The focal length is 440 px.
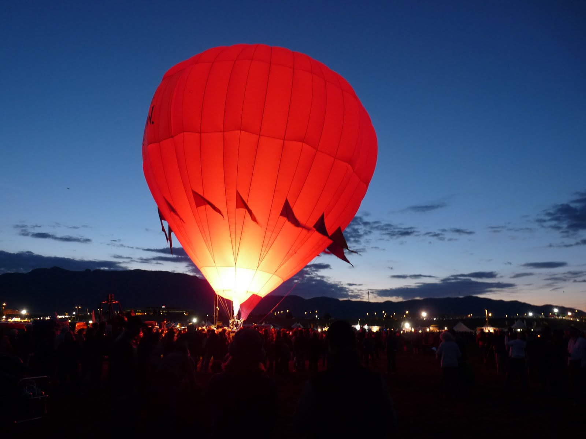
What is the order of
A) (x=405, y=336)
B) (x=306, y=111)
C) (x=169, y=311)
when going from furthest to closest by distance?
(x=169, y=311), (x=405, y=336), (x=306, y=111)

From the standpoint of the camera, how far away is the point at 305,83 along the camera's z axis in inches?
582

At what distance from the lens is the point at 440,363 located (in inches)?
378

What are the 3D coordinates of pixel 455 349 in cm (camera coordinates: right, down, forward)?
(340, 274, 930)

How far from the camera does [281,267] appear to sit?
16.2 m

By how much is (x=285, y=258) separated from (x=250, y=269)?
1356 millimetres

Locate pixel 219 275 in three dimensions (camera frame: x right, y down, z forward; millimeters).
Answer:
(-2572, 1979, 15586)

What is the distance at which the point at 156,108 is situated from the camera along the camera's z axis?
51.8 feet

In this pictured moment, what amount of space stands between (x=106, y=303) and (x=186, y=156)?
14819 millimetres

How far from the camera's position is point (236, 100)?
1416cm

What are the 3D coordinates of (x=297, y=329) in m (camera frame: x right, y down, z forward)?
(0.18, 4.03, 16.16)

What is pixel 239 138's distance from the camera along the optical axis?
45.9 ft

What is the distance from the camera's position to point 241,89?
46.8ft

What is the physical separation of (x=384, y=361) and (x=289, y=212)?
11.7m

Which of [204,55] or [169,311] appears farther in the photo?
[169,311]

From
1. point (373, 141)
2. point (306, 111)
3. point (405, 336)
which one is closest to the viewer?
point (306, 111)

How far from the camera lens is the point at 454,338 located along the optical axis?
10.4 m

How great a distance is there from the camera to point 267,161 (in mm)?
14195

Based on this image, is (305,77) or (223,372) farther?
(305,77)

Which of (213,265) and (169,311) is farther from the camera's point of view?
(169,311)

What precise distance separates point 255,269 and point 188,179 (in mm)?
3830

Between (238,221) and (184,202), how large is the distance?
6.64 ft

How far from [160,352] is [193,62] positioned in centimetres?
1218
